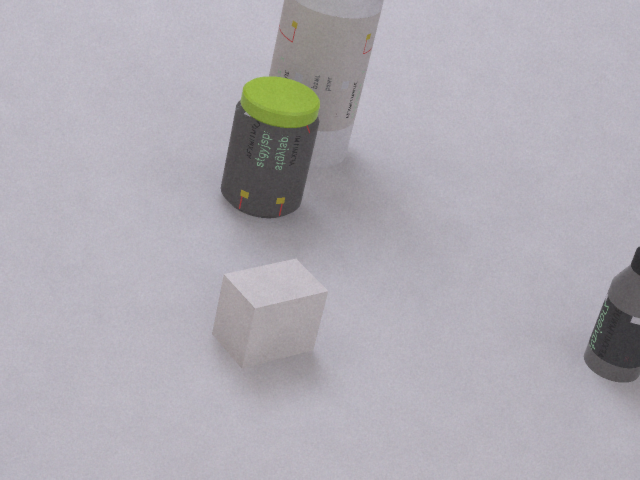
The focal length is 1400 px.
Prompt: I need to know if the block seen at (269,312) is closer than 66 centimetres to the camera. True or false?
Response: False.

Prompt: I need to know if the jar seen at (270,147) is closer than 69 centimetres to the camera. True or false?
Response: False.

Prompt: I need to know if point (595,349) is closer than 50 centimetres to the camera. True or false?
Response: False.

